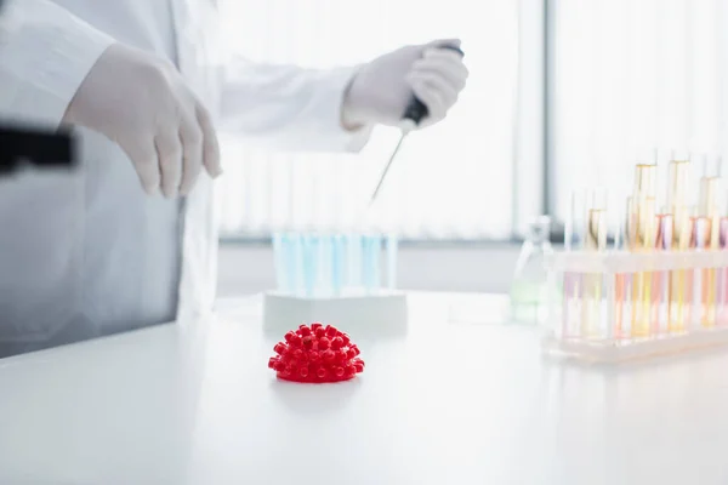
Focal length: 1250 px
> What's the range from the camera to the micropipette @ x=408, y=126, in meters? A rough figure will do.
Approximately 1.40 m
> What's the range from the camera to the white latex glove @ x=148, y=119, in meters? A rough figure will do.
Approximately 1.09 m
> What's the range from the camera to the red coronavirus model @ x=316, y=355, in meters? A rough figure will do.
Approximately 1.02 m
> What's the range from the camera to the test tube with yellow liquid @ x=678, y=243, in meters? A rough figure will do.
Approximately 1.19 m
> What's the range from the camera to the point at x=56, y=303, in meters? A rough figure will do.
Approximately 1.29 m
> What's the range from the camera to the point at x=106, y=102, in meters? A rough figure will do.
Approximately 1.08 m
